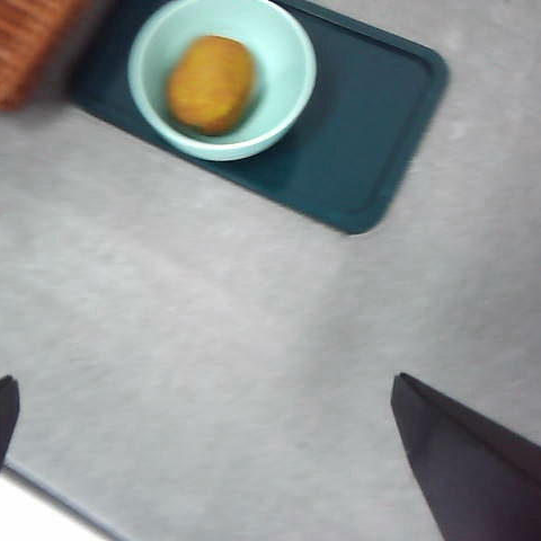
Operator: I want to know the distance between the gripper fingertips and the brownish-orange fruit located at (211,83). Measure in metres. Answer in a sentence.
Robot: The brownish-orange fruit located at (211,83) is located 0.279 metres from the end effector's fingertips.
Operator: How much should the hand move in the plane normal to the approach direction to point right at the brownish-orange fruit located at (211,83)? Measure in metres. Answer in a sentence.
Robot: The in-plane displacement from the gripper axis to the brownish-orange fruit located at (211,83) amounts to 0.004 metres to the right and 0.064 metres up.
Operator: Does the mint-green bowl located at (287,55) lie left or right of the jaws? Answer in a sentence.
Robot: To reach the mint-green bowl located at (287,55), the hand has to go right.
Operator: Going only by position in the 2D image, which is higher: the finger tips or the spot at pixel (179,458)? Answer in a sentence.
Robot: The finger tips are higher in the 2D image.
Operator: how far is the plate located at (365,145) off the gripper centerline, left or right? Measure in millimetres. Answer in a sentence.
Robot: Taken left-right from the claw, the plate located at (365,145) is located 120 millimetres to the right.
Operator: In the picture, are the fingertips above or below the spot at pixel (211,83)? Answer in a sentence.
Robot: The fingertips appear below the spot at pixel (211,83) in the picture.
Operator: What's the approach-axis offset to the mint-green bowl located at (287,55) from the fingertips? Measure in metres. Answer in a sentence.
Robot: The remaining forward travel before the fingers are even with the mint-green bowl located at (287,55) is 0.287 metres.
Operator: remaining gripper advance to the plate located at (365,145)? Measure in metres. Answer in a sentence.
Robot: Ignoring sideways offset, the plate located at (365,145) is ahead of the fingertips along the gripper's pointing direction by 0.286 metres.
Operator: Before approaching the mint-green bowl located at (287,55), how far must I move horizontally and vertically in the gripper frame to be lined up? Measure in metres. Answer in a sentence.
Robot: To center the mint-green bowl located at (287,55) on the tool axis, the gripper moves 0.058 metres to the right and 0.082 metres up.
